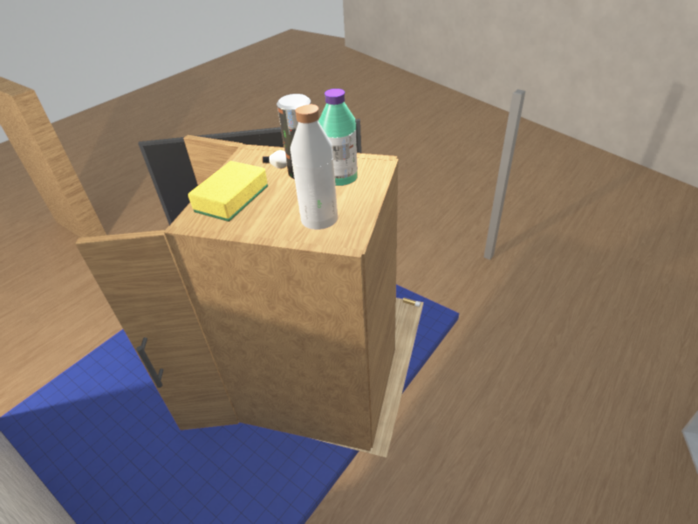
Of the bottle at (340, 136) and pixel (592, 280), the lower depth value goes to the bottle at (340, 136).
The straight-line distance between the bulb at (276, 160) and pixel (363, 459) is 144.9 cm.
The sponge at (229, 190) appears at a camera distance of 73.7 cm.
